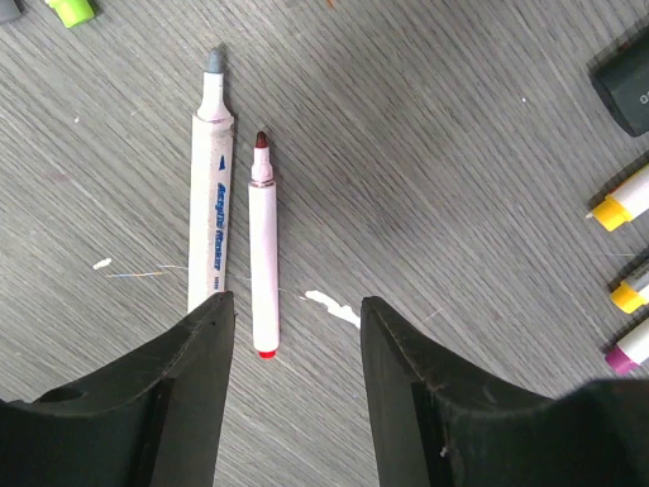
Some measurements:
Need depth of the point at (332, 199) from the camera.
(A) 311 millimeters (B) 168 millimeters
(B)
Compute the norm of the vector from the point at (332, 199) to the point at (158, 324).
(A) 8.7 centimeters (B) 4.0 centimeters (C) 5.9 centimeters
(A)
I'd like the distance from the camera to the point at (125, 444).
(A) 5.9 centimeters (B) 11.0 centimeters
(A)
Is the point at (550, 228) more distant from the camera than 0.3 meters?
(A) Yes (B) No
(B)
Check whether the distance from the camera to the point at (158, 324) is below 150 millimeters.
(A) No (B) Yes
(A)
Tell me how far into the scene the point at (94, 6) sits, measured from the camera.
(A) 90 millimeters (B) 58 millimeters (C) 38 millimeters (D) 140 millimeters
(D)
